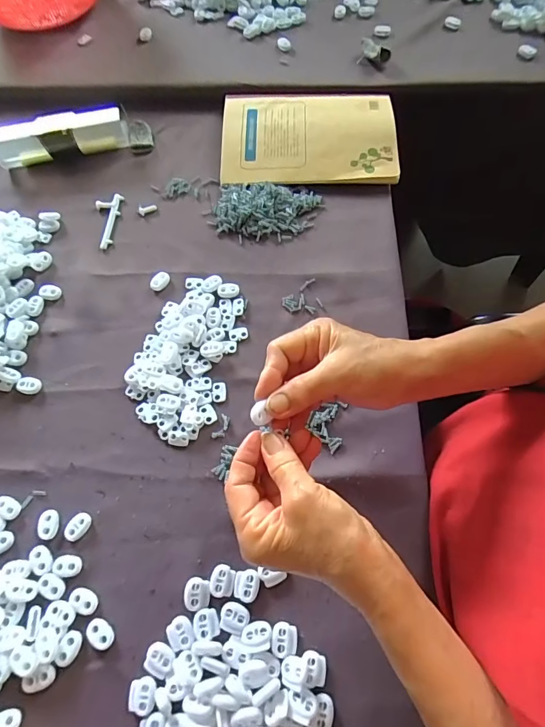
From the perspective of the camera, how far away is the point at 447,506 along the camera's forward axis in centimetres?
33.5

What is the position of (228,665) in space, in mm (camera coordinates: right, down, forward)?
(-31, 217, 318)

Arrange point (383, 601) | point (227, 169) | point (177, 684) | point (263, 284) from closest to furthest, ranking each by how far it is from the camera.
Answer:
point (383, 601) → point (177, 684) → point (263, 284) → point (227, 169)

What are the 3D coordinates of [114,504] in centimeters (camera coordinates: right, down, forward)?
(-13.4, 12.0, 37.5)

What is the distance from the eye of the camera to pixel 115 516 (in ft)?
1.219

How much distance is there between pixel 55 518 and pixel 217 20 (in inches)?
26.90

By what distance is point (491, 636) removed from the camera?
0.252 metres

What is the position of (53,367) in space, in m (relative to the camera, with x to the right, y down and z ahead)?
(-0.213, 0.003, 0.427)

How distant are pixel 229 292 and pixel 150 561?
255 millimetres

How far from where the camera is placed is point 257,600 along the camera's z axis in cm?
33.8

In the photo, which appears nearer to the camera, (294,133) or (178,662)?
(178,662)

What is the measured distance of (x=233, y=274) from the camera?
45.3cm

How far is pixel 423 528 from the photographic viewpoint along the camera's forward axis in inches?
13.40

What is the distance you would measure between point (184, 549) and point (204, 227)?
1.085 feet

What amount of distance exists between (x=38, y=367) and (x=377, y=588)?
367 millimetres

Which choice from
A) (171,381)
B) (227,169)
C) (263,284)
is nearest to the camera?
(171,381)

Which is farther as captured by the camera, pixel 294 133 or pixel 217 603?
pixel 294 133

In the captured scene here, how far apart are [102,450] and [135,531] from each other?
0.254 ft

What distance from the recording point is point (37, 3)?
1.991 feet

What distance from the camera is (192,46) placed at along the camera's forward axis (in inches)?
22.92

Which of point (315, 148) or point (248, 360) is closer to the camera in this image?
point (248, 360)

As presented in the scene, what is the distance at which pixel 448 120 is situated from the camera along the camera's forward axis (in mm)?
541

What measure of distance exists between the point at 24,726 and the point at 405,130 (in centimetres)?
72.1
